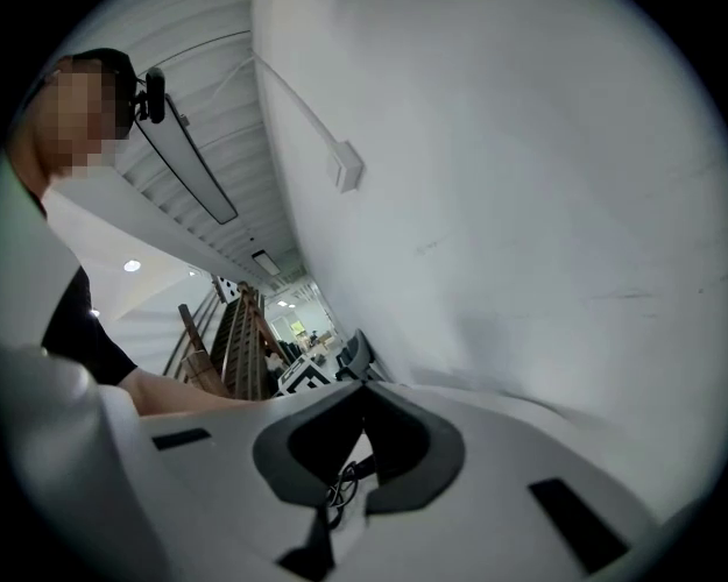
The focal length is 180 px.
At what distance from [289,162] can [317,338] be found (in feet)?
16.896

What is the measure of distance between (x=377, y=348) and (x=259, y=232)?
2405 mm

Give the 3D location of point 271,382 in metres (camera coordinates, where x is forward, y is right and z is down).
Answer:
(2.219, -1.339, 1.321)

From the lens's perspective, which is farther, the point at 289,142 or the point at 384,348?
the point at 384,348

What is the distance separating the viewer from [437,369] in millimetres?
514

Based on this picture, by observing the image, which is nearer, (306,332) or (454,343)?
(454,343)

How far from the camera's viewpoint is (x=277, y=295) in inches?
203.92

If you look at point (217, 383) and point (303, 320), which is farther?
point (303, 320)

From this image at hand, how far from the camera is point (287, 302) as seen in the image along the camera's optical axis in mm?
5276

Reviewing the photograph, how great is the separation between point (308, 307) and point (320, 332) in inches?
34.54

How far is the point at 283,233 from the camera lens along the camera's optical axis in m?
2.789

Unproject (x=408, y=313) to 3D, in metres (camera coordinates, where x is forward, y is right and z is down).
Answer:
(0.515, 0.133, 0.068)

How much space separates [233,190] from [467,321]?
2187 millimetres

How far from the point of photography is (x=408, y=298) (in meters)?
0.468

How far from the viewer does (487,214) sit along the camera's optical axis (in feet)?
0.585

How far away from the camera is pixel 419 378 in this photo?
731mm

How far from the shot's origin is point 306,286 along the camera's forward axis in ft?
17.396

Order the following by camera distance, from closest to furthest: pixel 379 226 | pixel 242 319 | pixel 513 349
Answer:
pixel 513 349 → pixel 379 226 → pixel 242 319

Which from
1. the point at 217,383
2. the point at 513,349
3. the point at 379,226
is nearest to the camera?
the point at 513,349

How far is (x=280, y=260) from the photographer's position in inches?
140.83

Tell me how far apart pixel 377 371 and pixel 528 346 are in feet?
5.959

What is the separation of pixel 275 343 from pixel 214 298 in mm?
2936

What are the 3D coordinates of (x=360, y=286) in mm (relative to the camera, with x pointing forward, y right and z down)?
(828, -17, -19)
